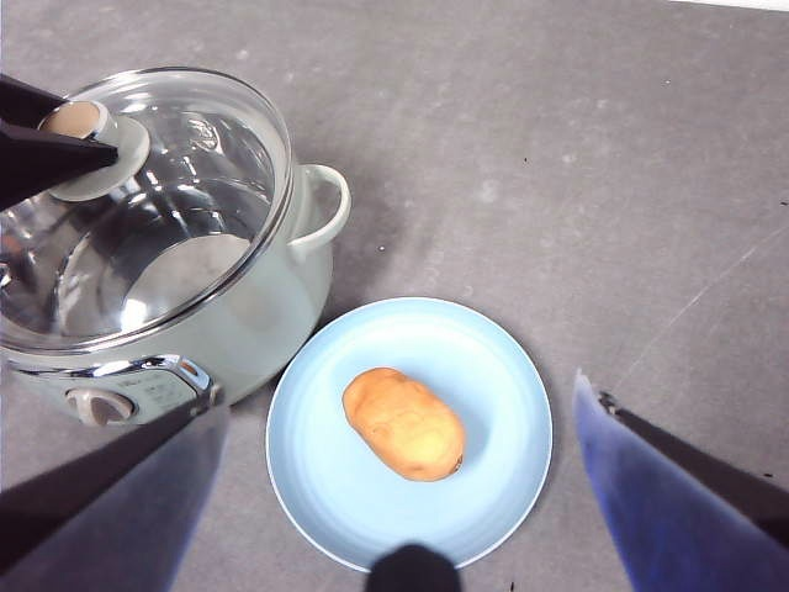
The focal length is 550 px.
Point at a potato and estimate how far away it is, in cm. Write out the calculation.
Position in the image: (403, 423)
Endpoints: (357, 375), (454, 472)
Span in the image = √((454 − 357)² + (472 − 375)²) = 137 px
Actual span ≈ 9.1 cm
Distance = focal length × actual span / span in the image = 550 × 9.1 / 137 = 36.5 cm
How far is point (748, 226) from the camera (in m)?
0.471
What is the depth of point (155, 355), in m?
0.332
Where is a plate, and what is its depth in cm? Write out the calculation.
Position in the image: (493, 371)
Endpoints: (265, 440), (552, 426)
Span in the image = √((552 − 265)² + (440 − 426)²) = 287 px
Actual span ≈ 20.0 cm
Distance = focal length × actual span / span in the image = 550 × 20.0 / 287 = 38.3 cm
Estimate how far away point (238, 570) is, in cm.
37.2
